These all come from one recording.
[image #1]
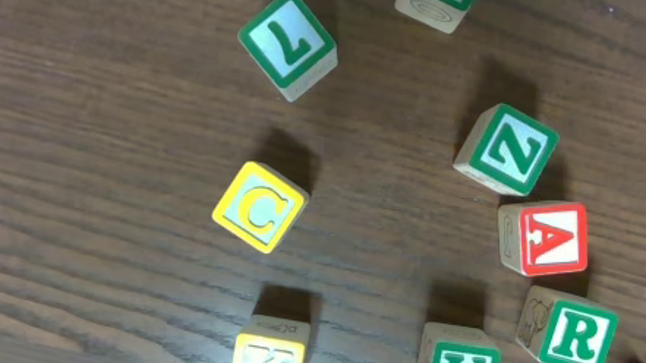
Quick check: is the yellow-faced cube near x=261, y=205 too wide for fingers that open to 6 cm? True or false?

False

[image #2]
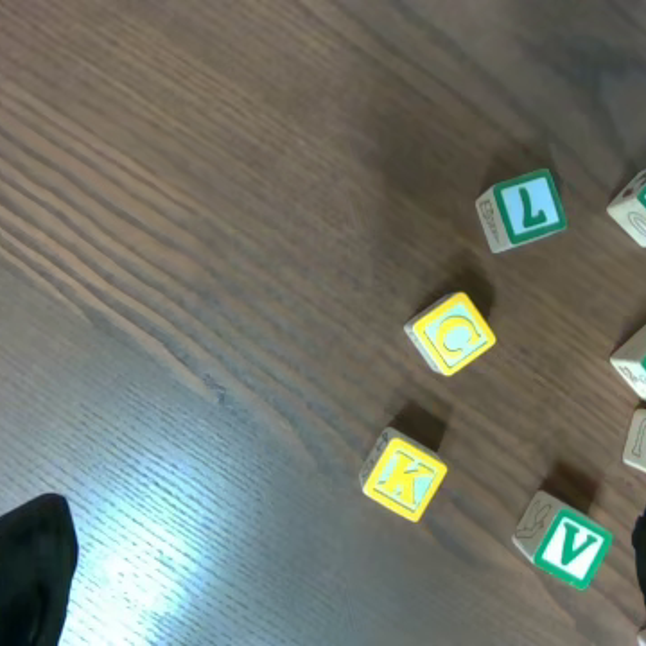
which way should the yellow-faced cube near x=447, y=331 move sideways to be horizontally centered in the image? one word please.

left

